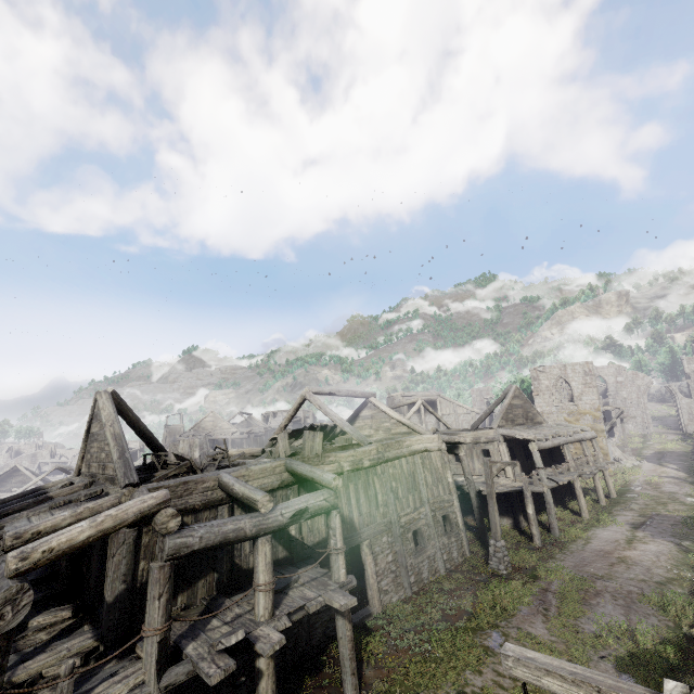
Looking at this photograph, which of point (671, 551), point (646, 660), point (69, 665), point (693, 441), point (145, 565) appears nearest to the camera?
point (69, 665)

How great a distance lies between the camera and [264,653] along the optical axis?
6852 millimetres

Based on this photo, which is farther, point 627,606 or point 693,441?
point 693,441

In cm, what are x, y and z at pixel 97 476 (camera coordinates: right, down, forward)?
(-847, 439, 1177)

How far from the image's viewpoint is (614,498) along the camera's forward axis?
26609mm

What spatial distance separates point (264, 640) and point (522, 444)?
22.4 m

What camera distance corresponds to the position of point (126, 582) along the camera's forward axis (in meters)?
7.96

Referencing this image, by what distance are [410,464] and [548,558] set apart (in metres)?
8.13

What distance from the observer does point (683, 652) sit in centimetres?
987

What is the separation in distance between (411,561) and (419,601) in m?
1.52

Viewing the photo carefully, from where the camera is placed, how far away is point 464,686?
8836 mm

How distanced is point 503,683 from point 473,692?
0.89 meters

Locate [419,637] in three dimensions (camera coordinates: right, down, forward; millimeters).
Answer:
(2301, 9254, 11070)

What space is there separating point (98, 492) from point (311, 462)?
20.4ft

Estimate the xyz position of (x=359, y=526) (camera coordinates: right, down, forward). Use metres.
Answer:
(0.47, 6.76, 13.06)

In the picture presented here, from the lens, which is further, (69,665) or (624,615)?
(624,615)

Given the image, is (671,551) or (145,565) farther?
(671,551)

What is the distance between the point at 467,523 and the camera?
22.9 metres

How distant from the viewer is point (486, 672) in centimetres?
926

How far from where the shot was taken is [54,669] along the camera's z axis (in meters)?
6.94

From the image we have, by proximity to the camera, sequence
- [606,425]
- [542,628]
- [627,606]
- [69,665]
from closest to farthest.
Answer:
1. [69,665]
2. [542,628]
3. [627,606]
4. [606,425]

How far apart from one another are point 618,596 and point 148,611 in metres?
15.5

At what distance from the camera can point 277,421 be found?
75875 mm
